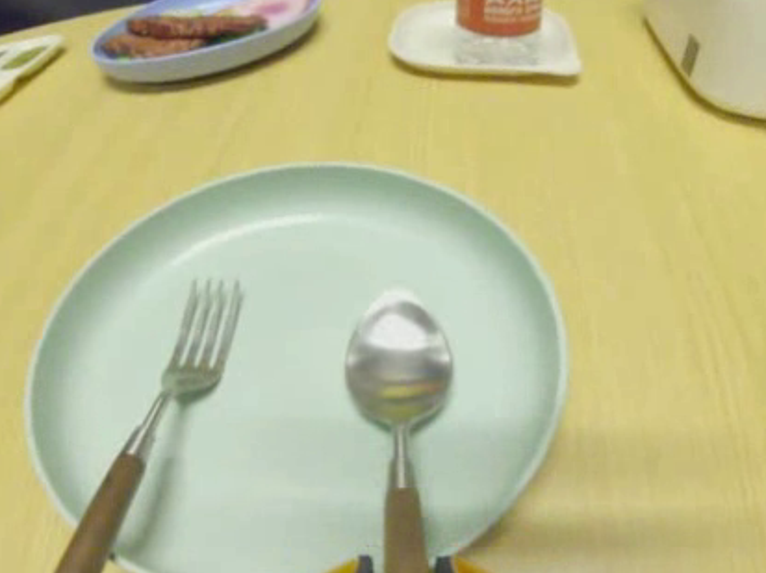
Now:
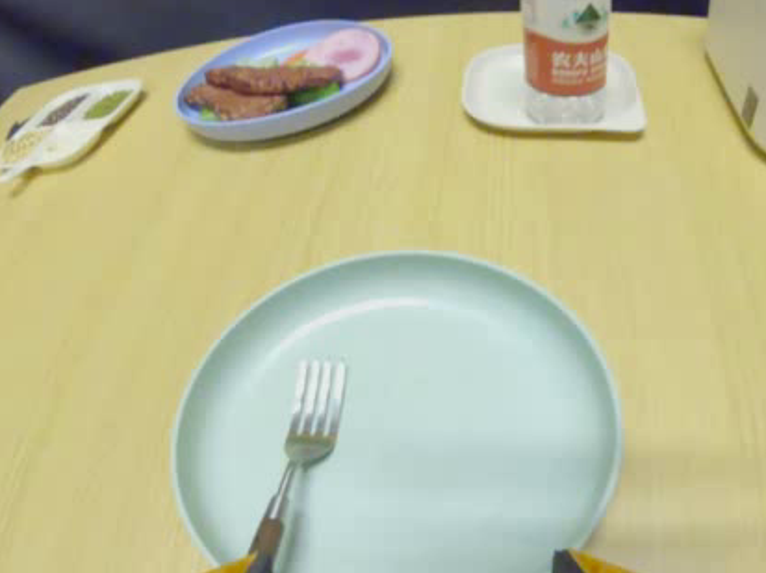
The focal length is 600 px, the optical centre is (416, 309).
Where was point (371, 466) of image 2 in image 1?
[261, 399]
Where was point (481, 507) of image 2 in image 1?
[392, 445]
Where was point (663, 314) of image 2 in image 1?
[601, 242]
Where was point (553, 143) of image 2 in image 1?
[482, 85]
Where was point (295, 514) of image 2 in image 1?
[166, 456]
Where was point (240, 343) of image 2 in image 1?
[121, 263]
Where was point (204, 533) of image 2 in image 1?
[54, 471]
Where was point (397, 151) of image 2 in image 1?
[316, 91]
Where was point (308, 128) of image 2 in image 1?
[226, 70]
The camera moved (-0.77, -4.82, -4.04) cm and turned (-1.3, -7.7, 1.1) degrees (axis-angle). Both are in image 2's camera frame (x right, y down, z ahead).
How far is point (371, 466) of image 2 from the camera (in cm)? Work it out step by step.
Same point in image 1: (261, 399)
Lens distortion: too large to triangulate
Estimated depth ≈ 26.8 cm
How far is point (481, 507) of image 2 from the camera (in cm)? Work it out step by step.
Same point in image 1: (392, 445)
Lens distortion: too large to triangulate
Estimated depth ≈ 24.7 cm
